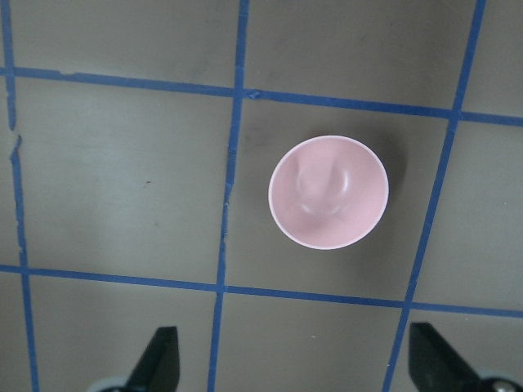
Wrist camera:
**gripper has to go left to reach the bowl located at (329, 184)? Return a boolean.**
False

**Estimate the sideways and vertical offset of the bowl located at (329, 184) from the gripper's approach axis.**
Right by 6.1 cm; up by 4.4 cm.

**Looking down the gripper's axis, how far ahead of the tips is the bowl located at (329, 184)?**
27.5 cm.

